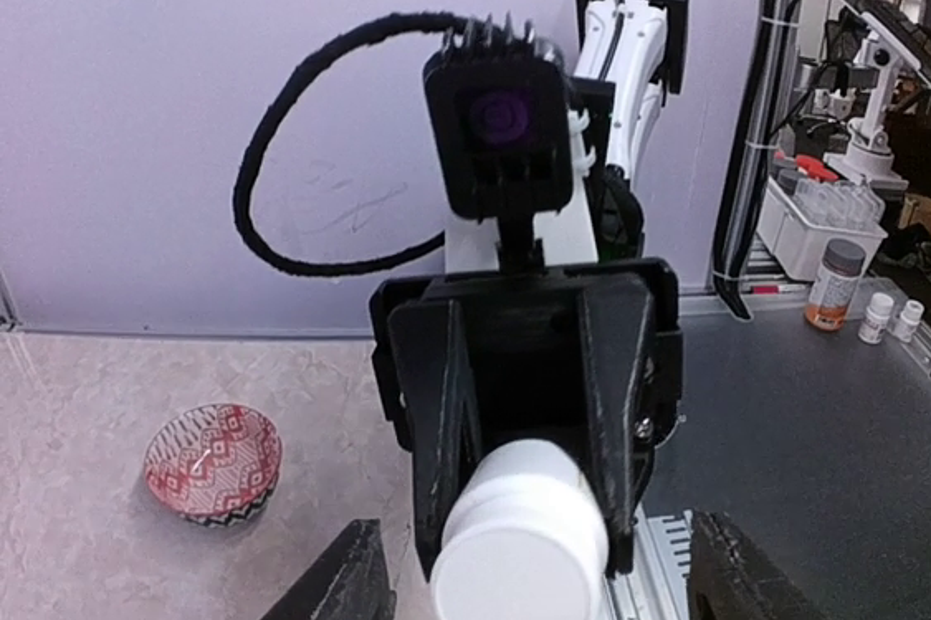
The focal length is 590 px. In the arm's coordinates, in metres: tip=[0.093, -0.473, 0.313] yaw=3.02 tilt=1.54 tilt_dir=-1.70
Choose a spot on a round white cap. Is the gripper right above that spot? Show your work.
Round white cap: at (513, 589)
Going straight down, the gripper lands at: (538, 544)
Error right in the picture ≈ -0.005 m
Error up in the picture ≈ -0.012 m
Picture right, in the arm's axes = (cos(yaw), sin(yaw)) = (cos(3.02), sin(3.02)) = (-0.993, 0.121)
Picture up, in the arm's axes = (-sin(yaw), cos(yaw)) = (-0.121, -0.993)
Move = error right · picture right + error up · picture up = -0.005 · (-0.993, 0.121) + (-0.012) · (-0.121, -0.993) = (0.006, 0.011) m
New position = tip + move = (0.093, -0.473) + (0.006, 0.011) = (0.099, -0.462) m
Length of the move = √(0.006² + 0.011²) = 0.013 m
Lined up (within 0.02 m)? 0.013 < 0.02, so yes
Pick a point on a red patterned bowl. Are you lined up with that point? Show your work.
Red patterned bowl: at (210, 465)
Going straight down, the gripper lands at: (538, 544)
Error right in the picture ≈ -0.260 m
Error up in the picture ≈ 0.235 m
Picture right, in the arm's axes = (cos(yaw), sin(yaw)) = (cos(3.02), sin(3.02)) = (-0.993, 0.121)
Picture up, in the arm's axes = (-sin(yaw), cos(yaw)) = (-0.121, -0.993)
Move = error right · picture right + error up · picture up = -0.260 · (-0.993, 0.121) + 0.235 · (-0.121, -0.993) = (0.230, -0.265) m
New position = tip + move = (0.093, -0.473) + (0.230, -0.265) = (0.323, -0.738) m
Length of the move = √(0.230² + (-0.265)²) = 0.351 m
Lined up (within 0.02 m)? 0.351 ≥ 0.02, so no
